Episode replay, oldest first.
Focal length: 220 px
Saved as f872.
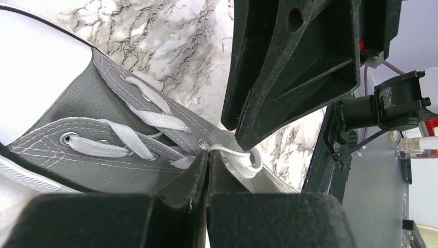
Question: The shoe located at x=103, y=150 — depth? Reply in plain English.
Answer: Roughly 12.9cm from the viewpoint.

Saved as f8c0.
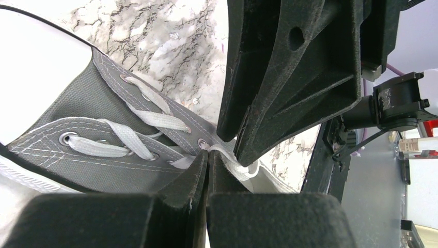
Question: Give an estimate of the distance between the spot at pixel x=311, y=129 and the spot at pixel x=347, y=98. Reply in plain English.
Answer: About 27.0cm.

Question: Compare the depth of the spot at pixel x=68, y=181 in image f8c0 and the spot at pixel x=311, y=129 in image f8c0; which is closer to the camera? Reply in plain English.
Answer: The spot at pixel x=68, y=181 in image f8c0, it seems.

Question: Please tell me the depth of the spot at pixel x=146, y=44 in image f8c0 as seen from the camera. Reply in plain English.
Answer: The depth is 20.2cm.

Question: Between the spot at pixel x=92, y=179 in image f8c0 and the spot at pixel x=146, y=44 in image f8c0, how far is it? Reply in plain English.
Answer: About 12.7cm, straight-line.

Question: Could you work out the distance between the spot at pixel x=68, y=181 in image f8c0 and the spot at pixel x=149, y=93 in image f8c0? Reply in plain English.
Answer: Estimated: 6.9cm.

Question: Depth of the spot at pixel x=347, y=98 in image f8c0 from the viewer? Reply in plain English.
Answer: Looks like 12.9cm.

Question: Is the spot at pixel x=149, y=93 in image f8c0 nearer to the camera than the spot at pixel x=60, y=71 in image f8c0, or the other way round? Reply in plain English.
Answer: The spot at pixel x=60, y=71 in image f8c0.

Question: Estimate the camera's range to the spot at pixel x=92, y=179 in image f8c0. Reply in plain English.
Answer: 13.3cm.

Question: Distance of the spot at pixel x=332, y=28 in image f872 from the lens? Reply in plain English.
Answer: About 11.3cm from the camera.

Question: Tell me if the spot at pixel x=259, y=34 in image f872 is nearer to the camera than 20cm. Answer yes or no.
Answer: Yes

